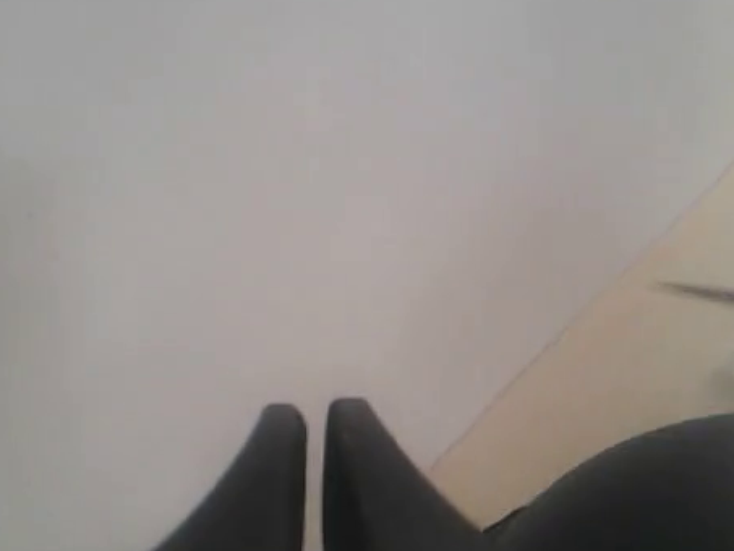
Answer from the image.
Please report the distance between the lens and the spot at (287,323).
Answer: ~629 mm
Of the spot at (331,86) and the spot at (503,211), which one is farther from the camera?
Answer: the spot at (503,211)
In this picture, how far from the camera is the spot at (277,172)?
Answer: ~580 mm
i need the depth for the spot at (311,396)
Answer: ~668 mm
What distance separates the spot at (183,21) from the camera?
Answer: ~486 mm
Is the spot at (7,274) more distant from the camera than 200 mm?
Answer: yes
What's the 3D distance the spot at (183,21) to the spot at (311,396)?
Answer: ~323 mm
